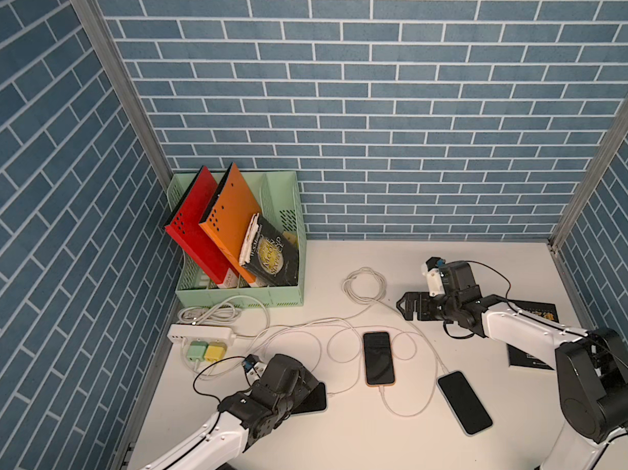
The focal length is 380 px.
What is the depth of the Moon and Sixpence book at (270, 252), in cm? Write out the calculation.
Edge pixels: (267, 283), (272, 222)
True span ≈ 16.7 cm
Span in pixels = √((272 − 267)² + (283 − 222)²) = 61 px
Distance = focal length × true span / span in pixels = 380 × 16.7 / 61 = 104.0 cm
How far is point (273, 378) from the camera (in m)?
0.662
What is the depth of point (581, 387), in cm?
48.8
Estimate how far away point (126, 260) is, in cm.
90.2
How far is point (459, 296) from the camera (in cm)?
74.6
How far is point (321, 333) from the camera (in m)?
1.014
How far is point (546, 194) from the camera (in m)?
1.133
